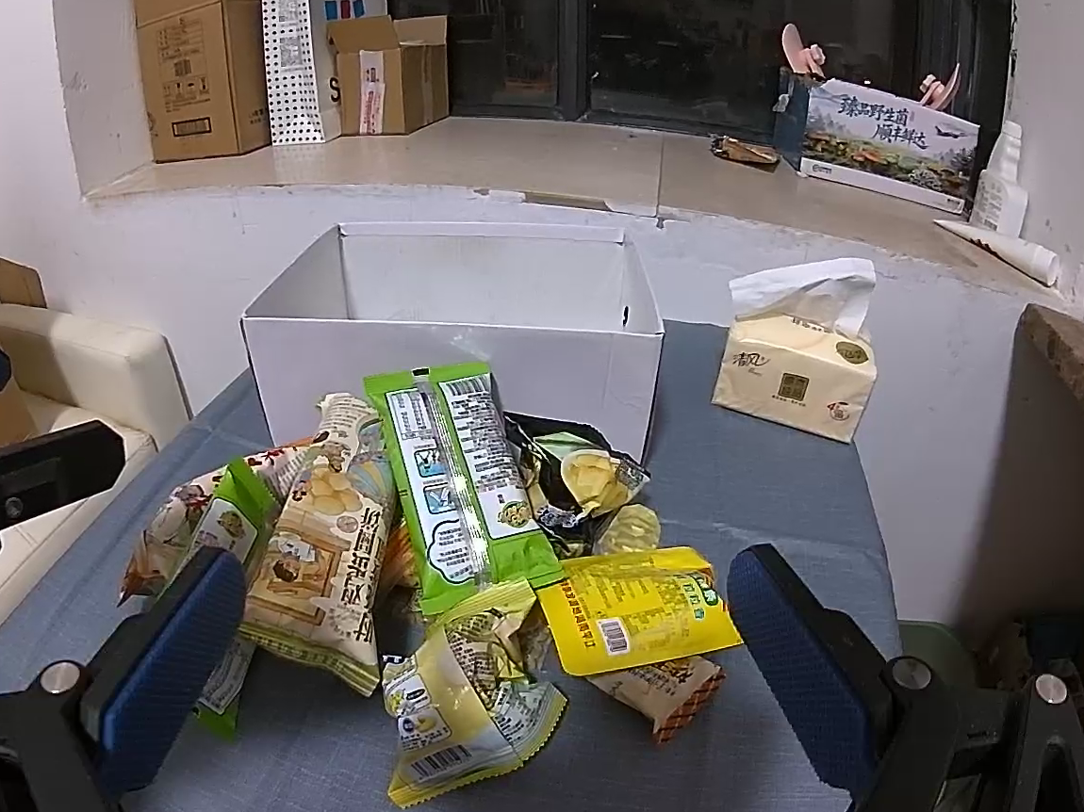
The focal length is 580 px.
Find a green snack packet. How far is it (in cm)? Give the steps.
Position in the image: (484, 471)
Edges: (400, 496), (518, 465)
Span in pixels = √((518 - 400)² + (496 - 465)²) = 122 px
Real span ≈ 6.8 cm
Distance = focal length · real span / span in pixels = 580 · 6.8 / 122 = 32.3 cm
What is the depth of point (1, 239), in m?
0.929
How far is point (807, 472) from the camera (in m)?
0.406
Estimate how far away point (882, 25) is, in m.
0.728
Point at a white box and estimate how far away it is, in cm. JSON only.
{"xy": [551, 305], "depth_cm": 56.8}
